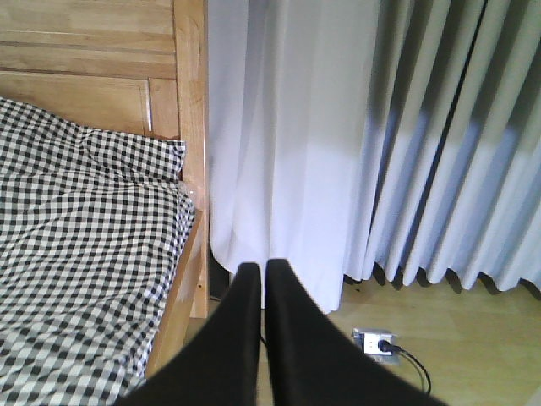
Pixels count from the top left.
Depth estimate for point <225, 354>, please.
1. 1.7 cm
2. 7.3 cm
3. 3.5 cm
2
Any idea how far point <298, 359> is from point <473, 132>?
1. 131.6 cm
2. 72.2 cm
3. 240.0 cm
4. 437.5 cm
1
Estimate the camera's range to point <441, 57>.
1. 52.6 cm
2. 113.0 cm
2
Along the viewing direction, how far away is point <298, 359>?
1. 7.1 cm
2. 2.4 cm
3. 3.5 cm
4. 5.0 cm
1
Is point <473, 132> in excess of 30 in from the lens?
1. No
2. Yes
2
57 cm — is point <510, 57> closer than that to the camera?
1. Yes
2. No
2
